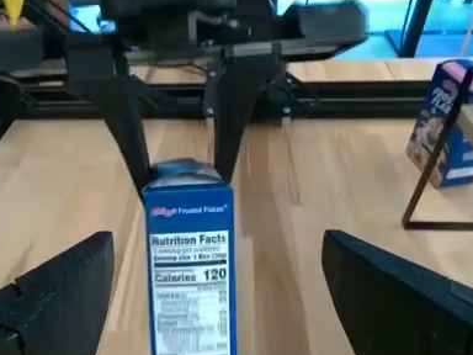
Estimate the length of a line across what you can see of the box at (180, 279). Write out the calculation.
Actual size ~ 4.0 cm
Edge pixels: (149, 280), (234, 278)
Size in pixels = sqrt((234 - 149)**2 + (280 - 278)**2) = 85 px
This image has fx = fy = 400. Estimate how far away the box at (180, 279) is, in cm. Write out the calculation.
Depth = focal length * actual size / size in pixels = 400 * 4.0 / 85 = 18.8 cm
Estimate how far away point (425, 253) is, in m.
0.39
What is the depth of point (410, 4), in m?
2.61
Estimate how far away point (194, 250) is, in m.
0.18
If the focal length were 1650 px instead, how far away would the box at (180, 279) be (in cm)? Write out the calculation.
Depth = focal length * actual size / size in pixels = 1650 * 4.0 / 85 = 77.6 cm
